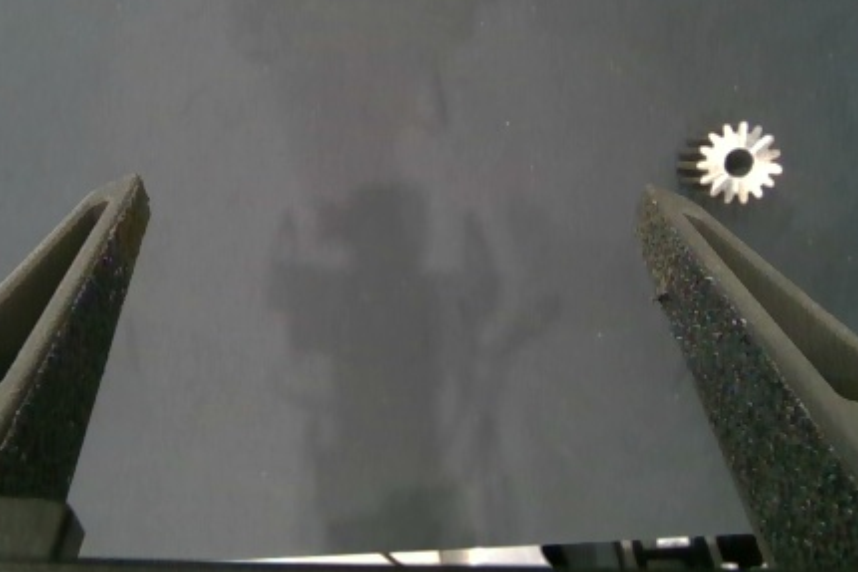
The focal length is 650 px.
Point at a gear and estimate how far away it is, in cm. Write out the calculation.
Location: (733, 168)
Edge pixels: (703, 140), (771, 185)
Size in pixels = √((771 − 703)² + (185 − 140)²) = 82 px
Real size ≈ 4.2 cm
Distance from the camera = focal length × real size ÷ size in pixels = 650 × 4.2 ÷ 82 = 33.3 cm
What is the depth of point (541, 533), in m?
0.388
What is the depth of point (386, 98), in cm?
37.2
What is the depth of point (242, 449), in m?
0.398
